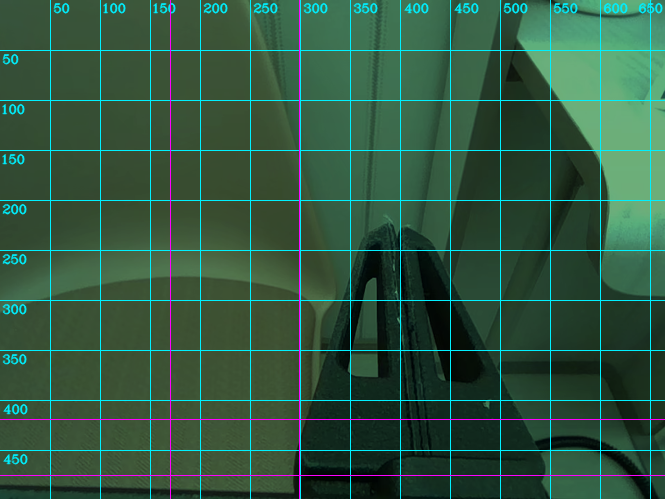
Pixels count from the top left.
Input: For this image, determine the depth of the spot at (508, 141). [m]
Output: 0.618 m.
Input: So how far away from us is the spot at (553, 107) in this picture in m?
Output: 0.282 m.
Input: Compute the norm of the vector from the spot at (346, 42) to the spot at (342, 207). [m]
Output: 0.255 m.
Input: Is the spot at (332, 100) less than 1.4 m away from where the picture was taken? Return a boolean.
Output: True
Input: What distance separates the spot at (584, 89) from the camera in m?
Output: 0.276 m.
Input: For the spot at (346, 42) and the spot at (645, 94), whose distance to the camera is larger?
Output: The spot at (346, 42).
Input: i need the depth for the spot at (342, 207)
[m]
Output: 0.711 m.
